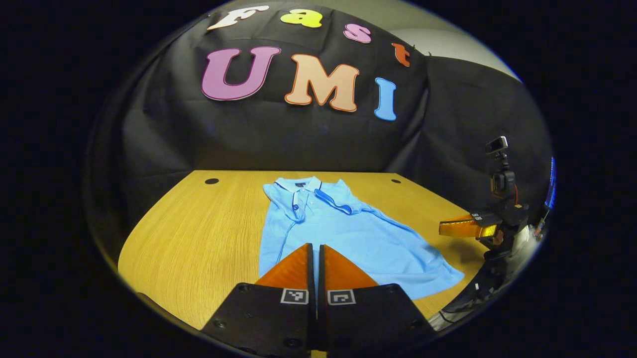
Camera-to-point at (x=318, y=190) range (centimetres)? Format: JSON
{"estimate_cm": 44}
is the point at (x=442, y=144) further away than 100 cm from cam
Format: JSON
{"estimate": false}
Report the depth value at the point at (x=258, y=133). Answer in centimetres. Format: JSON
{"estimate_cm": 58}
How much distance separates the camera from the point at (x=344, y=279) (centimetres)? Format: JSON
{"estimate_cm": 9}
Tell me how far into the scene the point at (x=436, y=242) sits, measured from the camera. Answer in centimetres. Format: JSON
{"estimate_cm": 27}
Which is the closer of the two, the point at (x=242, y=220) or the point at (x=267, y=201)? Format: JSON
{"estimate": "point at (x=242, y=220)"}
